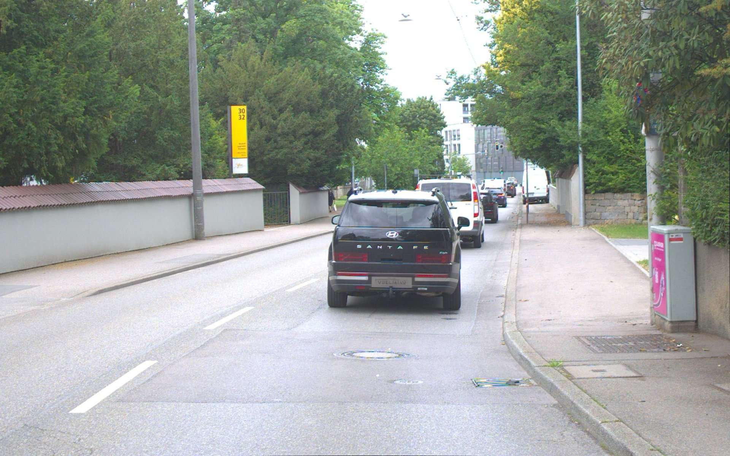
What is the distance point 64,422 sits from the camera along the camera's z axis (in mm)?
9371

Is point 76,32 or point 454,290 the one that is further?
point 76,32

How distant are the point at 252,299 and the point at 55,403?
385 inches

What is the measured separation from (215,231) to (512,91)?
52.8 feet

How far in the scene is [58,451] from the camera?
834 cm

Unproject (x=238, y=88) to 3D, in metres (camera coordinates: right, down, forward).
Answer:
(-5.88, -6.38, 61.94)

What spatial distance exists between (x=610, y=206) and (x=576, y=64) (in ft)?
17.0

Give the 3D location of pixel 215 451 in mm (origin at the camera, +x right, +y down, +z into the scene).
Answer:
(-949, 1456, 8376)

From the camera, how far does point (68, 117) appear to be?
28.6 metres

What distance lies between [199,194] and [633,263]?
1792cm

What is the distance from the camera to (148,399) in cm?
1043

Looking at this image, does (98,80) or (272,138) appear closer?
(98,80)

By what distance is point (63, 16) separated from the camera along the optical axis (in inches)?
1219

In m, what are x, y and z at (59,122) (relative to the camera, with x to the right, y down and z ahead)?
(-6.63, -2.20, 28.49)

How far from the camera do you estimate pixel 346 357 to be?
13.3 metres

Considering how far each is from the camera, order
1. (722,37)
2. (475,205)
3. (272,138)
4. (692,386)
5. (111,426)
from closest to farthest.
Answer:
(111,426)
(692,386)
(722,37)
(475,205)
(272,138)

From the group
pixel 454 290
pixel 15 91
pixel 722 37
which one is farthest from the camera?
pixel 15 91

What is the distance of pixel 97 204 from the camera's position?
1241 inches

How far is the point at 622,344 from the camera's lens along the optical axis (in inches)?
529

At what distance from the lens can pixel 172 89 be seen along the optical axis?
4451cm

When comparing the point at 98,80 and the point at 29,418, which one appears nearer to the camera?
the point at 29,418

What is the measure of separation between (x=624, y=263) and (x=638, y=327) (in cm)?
1195

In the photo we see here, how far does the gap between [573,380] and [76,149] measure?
22.5 meters
